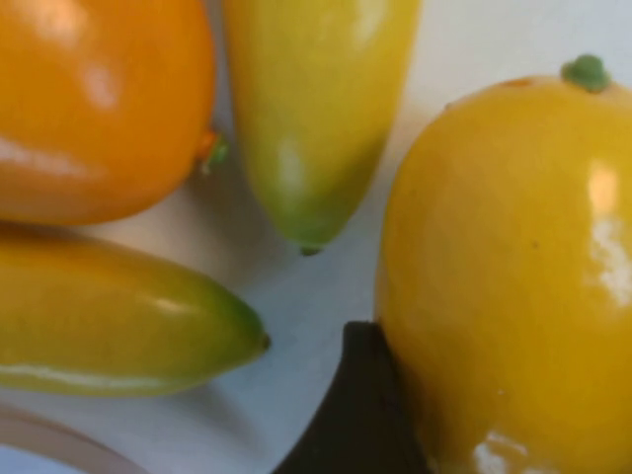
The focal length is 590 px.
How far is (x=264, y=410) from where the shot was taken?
0.540 feet

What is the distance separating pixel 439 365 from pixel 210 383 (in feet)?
0.28

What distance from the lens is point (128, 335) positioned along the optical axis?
125mm

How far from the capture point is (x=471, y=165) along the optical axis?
88 mm

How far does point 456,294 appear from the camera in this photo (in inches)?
3.49

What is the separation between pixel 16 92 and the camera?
0.292ft

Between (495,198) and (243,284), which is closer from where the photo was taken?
(495,198)

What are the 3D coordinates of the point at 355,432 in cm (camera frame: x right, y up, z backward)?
(0.5, -2.3, -7.4)

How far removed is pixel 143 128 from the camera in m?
0.10

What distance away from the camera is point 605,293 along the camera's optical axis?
80mm

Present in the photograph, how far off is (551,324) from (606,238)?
14 millimetres

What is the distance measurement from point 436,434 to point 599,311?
3.1cm

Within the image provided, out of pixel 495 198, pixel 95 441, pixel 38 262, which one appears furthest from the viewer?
pixel 95 441

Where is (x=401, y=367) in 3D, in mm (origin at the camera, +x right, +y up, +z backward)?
(15, -21, -100)

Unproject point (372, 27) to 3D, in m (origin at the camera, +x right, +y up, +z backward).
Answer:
(0.010, 0.036, -0.099)

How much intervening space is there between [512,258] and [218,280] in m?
0.08

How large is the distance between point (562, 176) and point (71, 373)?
101mm

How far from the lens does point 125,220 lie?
14.2 centimetres

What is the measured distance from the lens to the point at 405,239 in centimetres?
9.7

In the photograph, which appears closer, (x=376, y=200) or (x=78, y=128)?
(x=78, y=128)

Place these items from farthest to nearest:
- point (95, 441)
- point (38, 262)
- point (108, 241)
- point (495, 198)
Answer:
1. point (95, 441)
2. point (108, 241)
3. point (38, 262)
4. point (495, 198)

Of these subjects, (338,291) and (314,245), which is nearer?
(314,245)

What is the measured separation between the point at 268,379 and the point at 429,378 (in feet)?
0.25
